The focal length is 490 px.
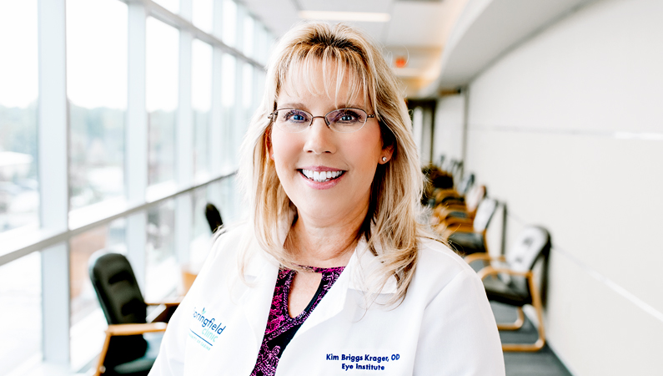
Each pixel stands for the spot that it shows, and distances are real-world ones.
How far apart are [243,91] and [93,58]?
4250mm

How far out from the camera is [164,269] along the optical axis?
5.01 metres

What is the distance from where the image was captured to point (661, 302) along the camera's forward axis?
8.08 feet

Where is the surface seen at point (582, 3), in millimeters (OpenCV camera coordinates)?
(1950, -1429, 3789)

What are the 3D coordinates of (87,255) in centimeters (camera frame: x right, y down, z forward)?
(-176, 48, 350)

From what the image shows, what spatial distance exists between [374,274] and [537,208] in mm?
3890

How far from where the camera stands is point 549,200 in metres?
4.26

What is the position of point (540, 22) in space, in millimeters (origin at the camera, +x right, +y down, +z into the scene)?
(1992, -1575, 4641)

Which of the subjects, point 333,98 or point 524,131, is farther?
point 524,131

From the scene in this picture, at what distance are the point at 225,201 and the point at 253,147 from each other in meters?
6.45

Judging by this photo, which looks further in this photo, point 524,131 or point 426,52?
point 426,52

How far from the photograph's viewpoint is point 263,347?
1223mm

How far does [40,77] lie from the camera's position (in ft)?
9.20

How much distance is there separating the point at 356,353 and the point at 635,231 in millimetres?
2327

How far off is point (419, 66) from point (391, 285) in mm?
13023

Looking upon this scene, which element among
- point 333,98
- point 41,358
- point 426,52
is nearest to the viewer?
point 333,98

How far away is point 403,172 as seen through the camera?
1.33 meters

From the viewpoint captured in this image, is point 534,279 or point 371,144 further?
point 534,279

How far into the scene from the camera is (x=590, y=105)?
350 centimetres

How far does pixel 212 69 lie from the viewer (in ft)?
19.8

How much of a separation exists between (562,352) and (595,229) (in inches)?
44.1

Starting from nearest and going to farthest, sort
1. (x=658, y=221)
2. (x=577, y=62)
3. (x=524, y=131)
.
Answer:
(x=658, y=221), (x=577, y=62), (x=524, y=131)

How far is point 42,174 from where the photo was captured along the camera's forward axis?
2.85 m
